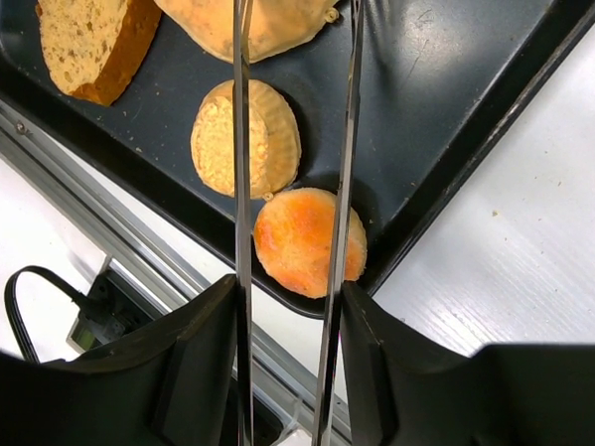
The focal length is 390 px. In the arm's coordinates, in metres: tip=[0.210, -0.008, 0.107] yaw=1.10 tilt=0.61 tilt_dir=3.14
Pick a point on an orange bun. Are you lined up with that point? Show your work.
Orange bun: at (294, 225)
Where the gripper would land, going straight down: (331, 232)
Offset right in the picture ≈ -0.020 m
Offset up in the picture ≈ 0.002 m
Picture right, in the arm's axes = (cos(yaw), sin(yaw)) = (cos(1.10), sin(1.10)) = (0.454, 0.891)
Picture up, in the arm's axes = (-sin(yaw), cos(yaw)) = (-0.891, 0.454)
Move = offset right · picture right + offset up · picture up = -0.020 · (0.454, 0.891) + 0.002 · (-0.891, 0.454) = (-0.011, -0.017) m
New position = tip + move = (0.210, -0.008) + (-0.011, -0.017) = (0.199, -0.025) m
Length of the move = √((-0.011)² + (-0.017)²) = 0.02025 m
Lined up (within 0.02 m)? 0.02025 ≥ 0.02, so no
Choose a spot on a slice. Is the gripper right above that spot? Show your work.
Slice: at (95, 40)
Where the gripper would land, going straight down: (331, 232)
Offset right in the picture ≈ -0.148 m
Offset up in the picture ≈ 0.101 m
Picture right, in the arm's axes = (cos(yaw), sin(yaw)) = (cos(1.10), sin(1.10)) = (0.454, 0.891)
Picture up, in the arm's axes = (-sin(yaw), cos(yaw)) = (-0.891, 0.454)
Move = offset right · picture right + offset up · picture up = -0.148 · (0.454, 0.891) + 0.101 · (-0.891, 0.454) = (-0.157, -0.086) m
New position = tip + move = (0.210, -0.008) + (-0.157, -0.086) = (0.053, -0.094) m
Length of the move = √((-0.157)² + (-0.086)²) = 0.179 m
Lined up (within 0.02 m)? 0.179 ≥ 0.02, so no
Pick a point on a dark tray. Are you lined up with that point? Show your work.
Dark tray: at (455, 69)
Where the gripper would land, going straight down: (331, 232)
Offset right in the picture ≈ 0.054 m
Offset up in the picture ≈ 0.083 m
Picture right, in the arm's axes = (cos(yaw), sin(yaw)) = (cos(1.10), sin(1.10)) = (0.454, 0.891)
Picture up, in the arm's axes = (-sin(yaw), cos(yaw)) = (-0.891, 0.454)
Move = offset right · picture right + offset up · picture up = 0.054 · (0.454, 0.891) + 0.083 · (-0.891, 0.454) = (-0.049, 0.086) m
New position = tip + move = (0.210, -0.008) + (-0.049, 0.086) = (0.161, 0.078) m
Length of the move = √((-0.049)² + 0.086²) = 0.099 m
Lined up (within 0.02 m)? 0.099 ≥ 0.02, so no
